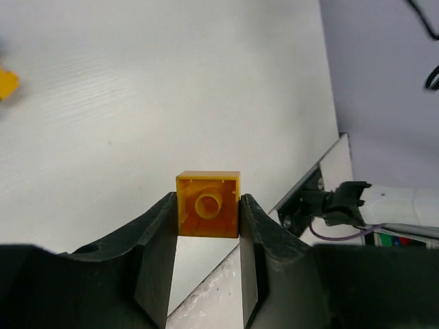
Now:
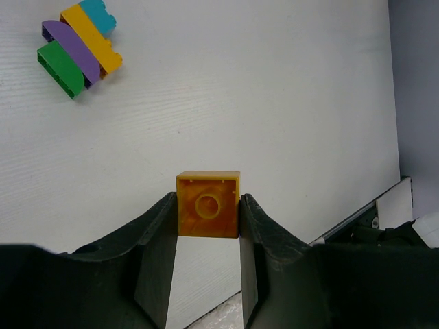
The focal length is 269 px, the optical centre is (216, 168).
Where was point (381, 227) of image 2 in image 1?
[326, 188]
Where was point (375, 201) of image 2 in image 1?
[318, 163]
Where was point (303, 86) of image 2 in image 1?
[238, 64]
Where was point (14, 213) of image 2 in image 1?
out of view
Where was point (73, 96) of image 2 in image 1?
out of view
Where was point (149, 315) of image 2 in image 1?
on the gripper
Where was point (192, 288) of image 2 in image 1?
hidden
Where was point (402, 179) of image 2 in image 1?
[340, 136]
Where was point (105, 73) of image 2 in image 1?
[2, 99]
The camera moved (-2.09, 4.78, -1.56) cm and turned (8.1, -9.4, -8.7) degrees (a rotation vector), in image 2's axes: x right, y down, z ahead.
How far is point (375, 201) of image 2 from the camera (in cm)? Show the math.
Same point in image 1: (318, 163)
Lens distortion: small
With the camera's turn undone = (318, 163) rotated by (-8.1, 9.4, 8.7) degrees = (370, 223)
Parallax in y = 223 - 201 = 22 px
Pixels from centre = 223 - 168 = 55 px
Depth = (focal length * move down - pixels from centre * move ahead) / parallax = (269 * 4.78 - 55 * (-1.56)) / 22 = (1285.82 - (-85.8)) / 22 = 1371.62 / 22 = 62.3 cm
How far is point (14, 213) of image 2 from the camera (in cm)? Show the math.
Same point in image 1: out of view, so can't triangulate
Depth ~ 25.3 cm
